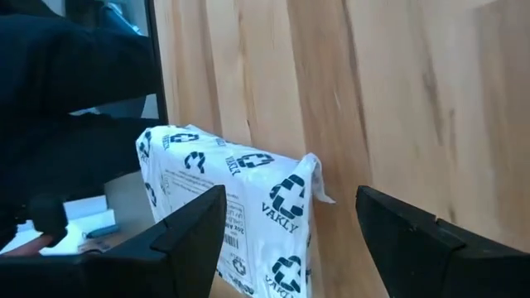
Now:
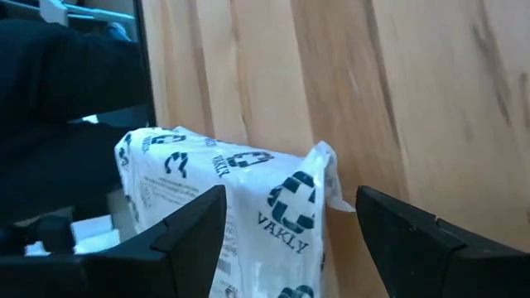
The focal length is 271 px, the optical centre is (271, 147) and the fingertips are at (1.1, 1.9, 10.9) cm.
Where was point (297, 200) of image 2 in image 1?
[291, 195]
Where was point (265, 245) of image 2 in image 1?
[266, 227]
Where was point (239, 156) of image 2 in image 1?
[246, 157]
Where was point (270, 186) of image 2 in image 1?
[272, 184]
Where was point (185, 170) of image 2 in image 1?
[203, 167]
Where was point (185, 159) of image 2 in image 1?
[202, 158]
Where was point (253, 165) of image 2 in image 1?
[259, 166]
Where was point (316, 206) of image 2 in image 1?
[305, 199]
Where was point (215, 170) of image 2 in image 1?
[229, 169]
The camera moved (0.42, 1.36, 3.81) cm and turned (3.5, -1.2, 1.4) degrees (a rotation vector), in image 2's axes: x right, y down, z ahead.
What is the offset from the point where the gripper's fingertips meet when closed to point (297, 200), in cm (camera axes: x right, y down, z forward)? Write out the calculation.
Match in image 1: (291, 195)
Lens distortion: small
Corrected for the turn = (291, 195) rotated by (-3.5, 1.2, -1.4) degrees = (298, 212)
Shift in y = 212 - 200 = 12 px
Pixels from centre = 212 - 147 = 65 px
Depth = (focal length * move down - pixels from centre * move ahead) / shift = (271 * 1.36 - 65 * 3.81) / 12 = (368.56 - 247.65) / 12 = 120.91 / 12 = 10.1 cm
Right of the camera = (x - centre x) * depth / focal length = (297 - 271) * 10.1 / 271 = 1.0 cm
Down from the camera = (y - centre y) * depth / focal length = (200 - 147) * 10.1 / 271 = 2.0 cm
From the fingertips = (right, down, depth) - fingertips = (1.0, 2.0, 10.1) - (1.1, 1.9, 10.9) = (-0.1, 0.1, -0.8) cm
Between the fingers? yes
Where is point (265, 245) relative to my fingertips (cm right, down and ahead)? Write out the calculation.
Match in image 1: (266, 227)
Lens distortion: small
Corrected for the turn = (266, 227) rotated by (-3.5, 1.2, -1.4) degrees = (274, 245)
Shift in x = 274 - 265 = 9 px, too small to triangulate
Depth: about 11.4 cm
Right of the camera = (x - centre x) * depth / focal length = (265 - 271) * 11.4 / 271 = -0.3 cm
Down from the camera = (y - centre y) * depth / focal length = (245 - 147) * 11.4 / 271 = 4.1 cm
From the fingertips = (right, down, depth) - fingertips = (-0.3, 4.1, 11.4) - (1.1, 1.9, 10.9) = (-1.4, 2.2, 0.5) cm
Between the fingers? no
